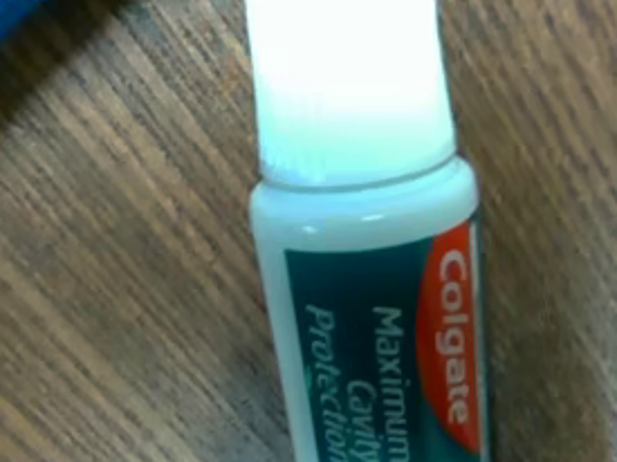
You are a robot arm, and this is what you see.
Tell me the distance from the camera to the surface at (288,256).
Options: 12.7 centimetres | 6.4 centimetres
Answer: 6.4 centimetres
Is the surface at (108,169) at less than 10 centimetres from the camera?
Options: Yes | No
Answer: Yes
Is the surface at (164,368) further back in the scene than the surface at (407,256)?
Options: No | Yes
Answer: Yes
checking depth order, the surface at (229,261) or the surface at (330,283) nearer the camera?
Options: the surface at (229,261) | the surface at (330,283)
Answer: the surface at (330,283)
